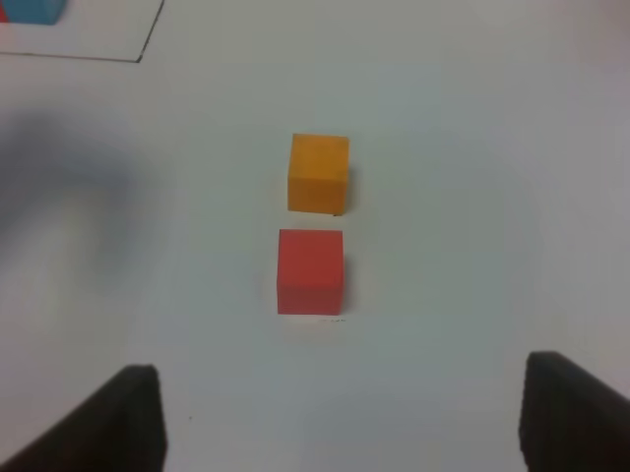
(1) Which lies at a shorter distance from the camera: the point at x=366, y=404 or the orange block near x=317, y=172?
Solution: the point at x=366, y=404
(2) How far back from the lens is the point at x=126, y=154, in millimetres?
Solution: approximately 465 millimetres
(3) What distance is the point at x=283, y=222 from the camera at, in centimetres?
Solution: approximately 43 centimetres
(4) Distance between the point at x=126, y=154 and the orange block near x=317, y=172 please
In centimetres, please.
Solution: approximately 16 centimetres
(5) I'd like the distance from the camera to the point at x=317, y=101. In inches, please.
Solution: approximately 20 inches
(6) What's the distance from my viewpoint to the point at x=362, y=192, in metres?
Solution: approximately 0.45 metres
